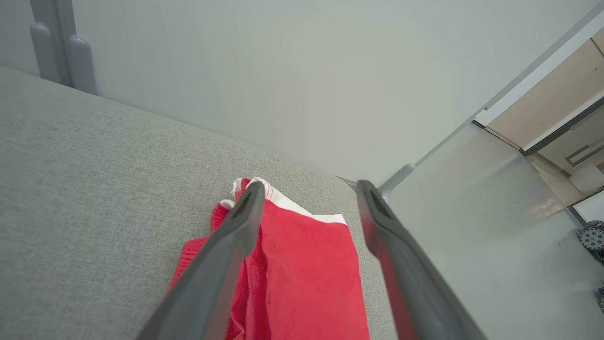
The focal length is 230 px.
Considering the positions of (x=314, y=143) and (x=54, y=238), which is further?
(x=314, y=143)

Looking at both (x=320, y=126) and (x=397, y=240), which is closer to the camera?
(x=397, y=240)

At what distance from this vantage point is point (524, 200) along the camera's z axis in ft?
7.65

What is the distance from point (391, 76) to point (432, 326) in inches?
23.75

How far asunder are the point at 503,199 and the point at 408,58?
2.30 metres

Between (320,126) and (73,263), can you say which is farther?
(320,126)

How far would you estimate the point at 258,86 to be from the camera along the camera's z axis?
56.6cm

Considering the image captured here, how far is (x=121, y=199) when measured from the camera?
196 millimetres

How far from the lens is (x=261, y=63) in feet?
1.73

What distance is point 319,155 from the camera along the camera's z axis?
749mm

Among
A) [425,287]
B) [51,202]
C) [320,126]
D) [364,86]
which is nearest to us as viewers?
[425,287]

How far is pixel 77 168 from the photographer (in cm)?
19.4

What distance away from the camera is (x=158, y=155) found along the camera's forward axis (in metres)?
0.24

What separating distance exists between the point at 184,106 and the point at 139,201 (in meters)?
0.47

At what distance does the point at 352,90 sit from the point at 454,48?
241mm

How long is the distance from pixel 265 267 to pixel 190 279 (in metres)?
0.11

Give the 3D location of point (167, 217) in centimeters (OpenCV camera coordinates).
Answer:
(-11.9, 4.3, 20.5)

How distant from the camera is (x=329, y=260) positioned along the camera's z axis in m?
0.22

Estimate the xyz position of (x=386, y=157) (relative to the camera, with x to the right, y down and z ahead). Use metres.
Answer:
(0.283, -0.038, 0.773)

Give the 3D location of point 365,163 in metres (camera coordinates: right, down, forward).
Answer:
(0.217, -0.020, 0.790)

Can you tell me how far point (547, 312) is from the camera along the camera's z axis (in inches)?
49.55

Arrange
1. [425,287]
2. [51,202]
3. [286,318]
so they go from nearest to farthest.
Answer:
[425,287]
[286,318]
[51,202]

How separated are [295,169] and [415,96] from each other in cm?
44.1
